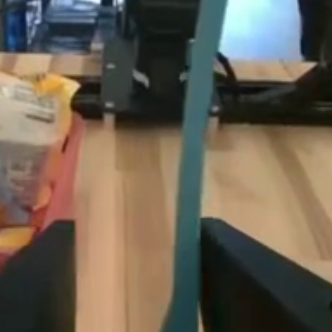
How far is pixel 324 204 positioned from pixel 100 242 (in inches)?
7.76

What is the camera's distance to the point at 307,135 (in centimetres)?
60.2

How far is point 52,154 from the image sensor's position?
434mm

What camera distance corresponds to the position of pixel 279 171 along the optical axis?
536mm

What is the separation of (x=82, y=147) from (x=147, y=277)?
188mm

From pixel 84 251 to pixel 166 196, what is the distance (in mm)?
101

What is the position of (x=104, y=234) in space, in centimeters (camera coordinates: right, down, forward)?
(-4.9, 5.3, 43.4)

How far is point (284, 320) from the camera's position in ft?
0.237

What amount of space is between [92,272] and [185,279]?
0.311m

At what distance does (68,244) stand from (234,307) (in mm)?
28

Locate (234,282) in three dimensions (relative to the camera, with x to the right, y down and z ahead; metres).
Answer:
(0.010, 0.018, 0.088)

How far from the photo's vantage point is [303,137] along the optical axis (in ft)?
1.962

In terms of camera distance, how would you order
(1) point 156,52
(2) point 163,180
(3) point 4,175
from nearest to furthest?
(3) point 4,175, (2) point 163,180, (1) point 156,52

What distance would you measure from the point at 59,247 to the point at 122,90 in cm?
51.8

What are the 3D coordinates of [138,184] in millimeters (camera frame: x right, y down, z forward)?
(-25, 16, 498)

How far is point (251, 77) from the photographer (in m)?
0.713

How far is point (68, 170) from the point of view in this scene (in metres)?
0.444

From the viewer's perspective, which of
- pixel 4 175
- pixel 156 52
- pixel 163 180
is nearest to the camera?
pixel 4 175

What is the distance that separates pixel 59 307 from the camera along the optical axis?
0.257 ft

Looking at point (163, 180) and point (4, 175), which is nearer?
point (4, 175)

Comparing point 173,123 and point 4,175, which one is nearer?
point 4,175

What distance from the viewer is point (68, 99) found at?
432mm
